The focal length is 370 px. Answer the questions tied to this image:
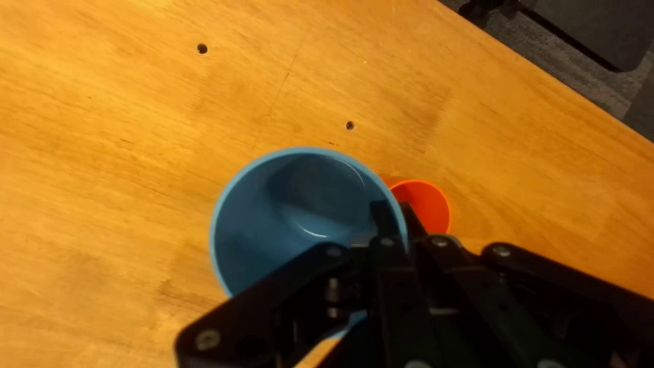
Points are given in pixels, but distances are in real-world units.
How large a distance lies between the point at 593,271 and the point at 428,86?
0.347 metres

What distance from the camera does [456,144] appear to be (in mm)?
432

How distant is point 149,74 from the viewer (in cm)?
35.7

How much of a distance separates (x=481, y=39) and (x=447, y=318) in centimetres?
39.9

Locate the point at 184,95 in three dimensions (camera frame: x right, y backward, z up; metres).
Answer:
(-0.140, -0.366, 0.088)

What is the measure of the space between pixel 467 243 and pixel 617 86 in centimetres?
128.6

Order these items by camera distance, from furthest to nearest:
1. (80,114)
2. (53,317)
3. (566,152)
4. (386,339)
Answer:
1. (566,152)
2. (53,317)
3. (80,114)
4. (386,339)

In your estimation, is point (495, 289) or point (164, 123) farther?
point (164, 123)

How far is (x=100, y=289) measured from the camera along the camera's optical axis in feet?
1.261

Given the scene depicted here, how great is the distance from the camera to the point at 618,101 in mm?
1339

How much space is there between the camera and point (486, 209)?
45.6cm

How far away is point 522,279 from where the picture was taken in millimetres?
111

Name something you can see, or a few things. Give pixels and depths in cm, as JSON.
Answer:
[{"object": "orange cup", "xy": [431, 204], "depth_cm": 38.2}, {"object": "blue cup", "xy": [286, 214], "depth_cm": 20.4}]

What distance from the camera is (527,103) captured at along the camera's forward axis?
43.9 centimetres

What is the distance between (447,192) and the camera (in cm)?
44.2

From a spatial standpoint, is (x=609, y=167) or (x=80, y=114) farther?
(x=609, y=167)

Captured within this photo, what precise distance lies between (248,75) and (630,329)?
35.3 centimetres

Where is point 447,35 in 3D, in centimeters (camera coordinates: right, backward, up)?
(12.9, -40.5, 16.2)
